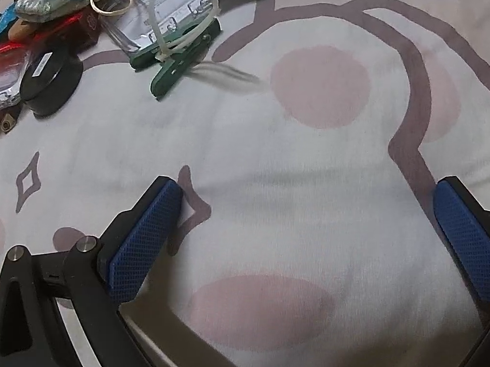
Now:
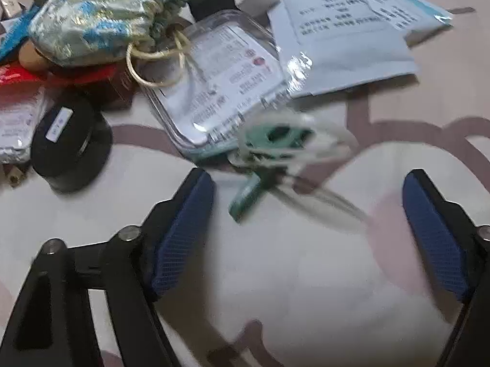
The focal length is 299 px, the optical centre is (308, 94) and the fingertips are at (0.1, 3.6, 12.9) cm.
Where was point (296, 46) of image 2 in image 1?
out of view
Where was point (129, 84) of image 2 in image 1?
[94, 25]
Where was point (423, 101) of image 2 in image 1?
out of view
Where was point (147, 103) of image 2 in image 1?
[109, 36]
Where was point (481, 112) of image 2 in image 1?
out of view
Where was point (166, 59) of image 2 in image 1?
out of view
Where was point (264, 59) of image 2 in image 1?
out of view
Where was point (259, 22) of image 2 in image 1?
out of view
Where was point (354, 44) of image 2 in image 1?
out of view
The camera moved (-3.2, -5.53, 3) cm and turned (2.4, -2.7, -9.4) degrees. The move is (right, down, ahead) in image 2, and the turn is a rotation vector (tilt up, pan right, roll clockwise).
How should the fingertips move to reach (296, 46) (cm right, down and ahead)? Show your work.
Match in image 1: out of view, so can't triangulate
Estimated depth: about 14.2 cm
Right of the camera = (x - centre x) * depth / focal length = (296 - 308) * 14.2 / 299 = -0.6 cm
Down from the camera = (y - centre y) * depth / focal length = (46 - 94) * 14.2 / 299 = -2.3 cm
Offset = (right, down, depth) - fingertips = (-0.6, -2.3, 14.2) - (0.1, 3.6, 12.9) = (-0.7, -5.9, 1.3) cm
If I closed now, would that point be between the fingertips? no
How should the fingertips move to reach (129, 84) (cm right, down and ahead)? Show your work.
Match in image 1: (94, 25)
Lens distortion: too large to triangulate
Estimated depth: about 13.7 cm
Right of the camera: about -9.5 cm
Down from the camera: about -0.6 cm
Offset = (right, down, depth) - fingertips = (-9.5, -0.6, 13.7) - (0.1, 3.6, 12.9) = (-9.6, -4.2, 0.8) cm
If I closed now, would that point be between the fingertips? no
